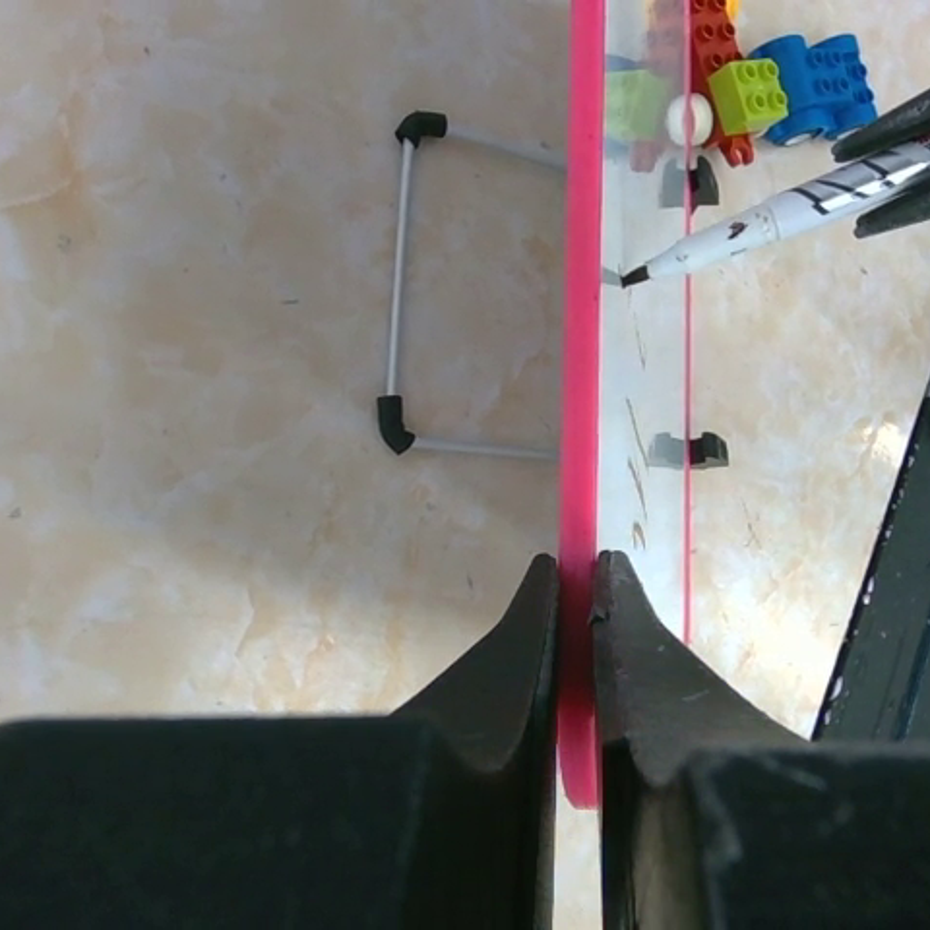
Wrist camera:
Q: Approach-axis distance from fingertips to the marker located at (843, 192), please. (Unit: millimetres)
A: 77
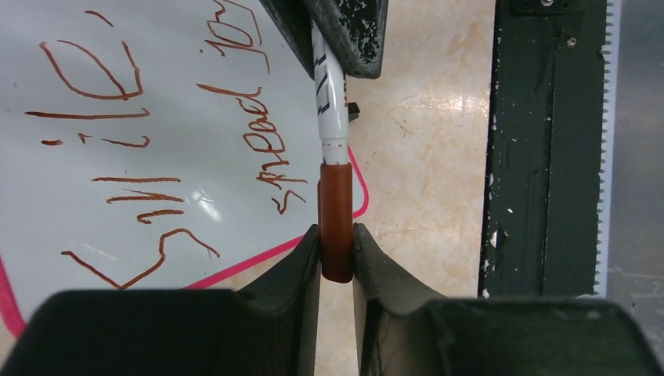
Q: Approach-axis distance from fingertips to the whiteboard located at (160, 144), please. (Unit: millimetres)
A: 89
